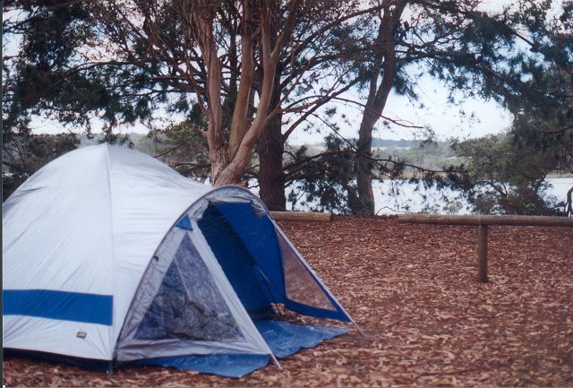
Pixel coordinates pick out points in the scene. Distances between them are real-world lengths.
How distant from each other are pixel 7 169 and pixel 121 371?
970 centimetres

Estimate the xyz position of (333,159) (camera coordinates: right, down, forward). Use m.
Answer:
(0.95, -0.69, 13.88)

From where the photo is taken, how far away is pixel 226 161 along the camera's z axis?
11062 millimetres

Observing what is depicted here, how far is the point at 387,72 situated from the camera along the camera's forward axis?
13102 millimetres

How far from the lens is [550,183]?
55.2 feet

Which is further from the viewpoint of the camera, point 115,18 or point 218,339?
point 115,18

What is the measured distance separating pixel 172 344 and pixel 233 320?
1.70 feet

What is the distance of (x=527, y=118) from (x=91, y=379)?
1032 cm

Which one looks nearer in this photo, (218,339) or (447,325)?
(218,339)

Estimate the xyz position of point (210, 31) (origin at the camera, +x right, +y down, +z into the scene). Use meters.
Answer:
(-1.16, -2.49, 10.52)

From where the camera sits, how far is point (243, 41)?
1087 centimetres

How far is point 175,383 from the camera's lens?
495 cm

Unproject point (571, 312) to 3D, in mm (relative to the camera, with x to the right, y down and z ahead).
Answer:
(2910, 1206, 6977)

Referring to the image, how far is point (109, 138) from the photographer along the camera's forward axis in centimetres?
1352

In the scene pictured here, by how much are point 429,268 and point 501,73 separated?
5109 millimetres

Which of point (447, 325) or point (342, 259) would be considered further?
point (342, 259)

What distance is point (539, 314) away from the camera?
22.9ft

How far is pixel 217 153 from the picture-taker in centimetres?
1106

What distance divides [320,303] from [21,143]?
9.18m

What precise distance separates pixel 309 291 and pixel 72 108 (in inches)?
294

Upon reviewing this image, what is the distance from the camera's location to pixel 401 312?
23.6 feet

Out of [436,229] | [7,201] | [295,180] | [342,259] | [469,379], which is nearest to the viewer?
[469,379]

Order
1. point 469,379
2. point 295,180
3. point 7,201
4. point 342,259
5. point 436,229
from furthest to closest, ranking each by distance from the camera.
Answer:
point 295,180, point 436,229, point 342,259, point 7,201, point 469,379
